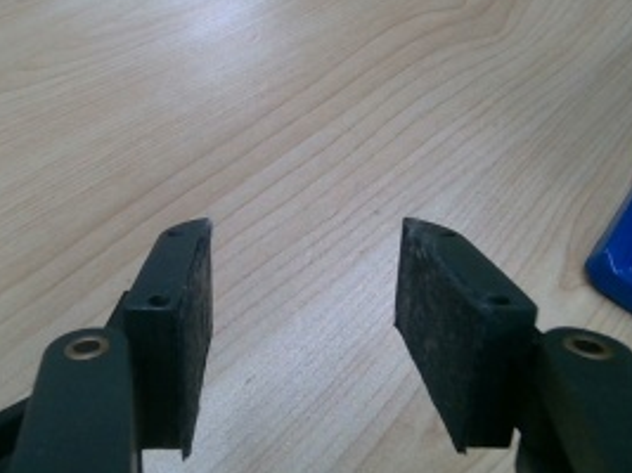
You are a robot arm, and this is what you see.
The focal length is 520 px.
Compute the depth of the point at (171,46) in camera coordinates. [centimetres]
24.2

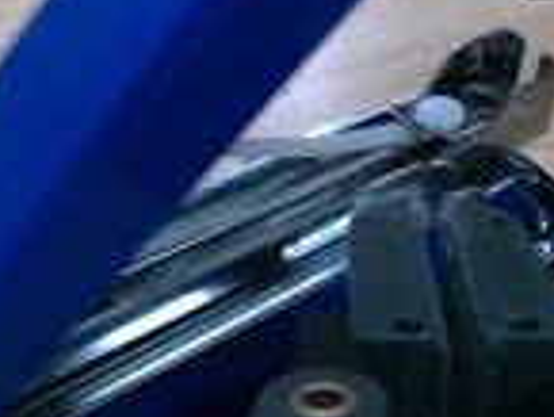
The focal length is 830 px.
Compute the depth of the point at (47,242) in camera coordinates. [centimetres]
8.8

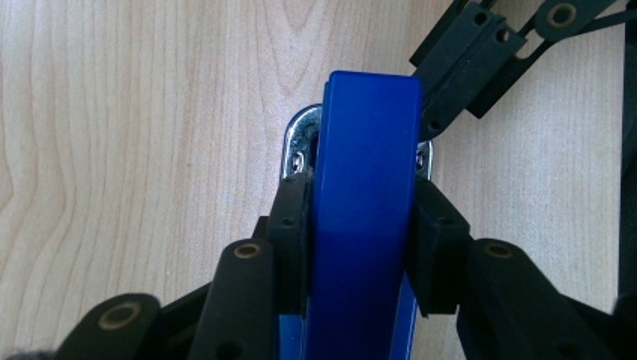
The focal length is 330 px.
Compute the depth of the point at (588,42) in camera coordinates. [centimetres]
13.1

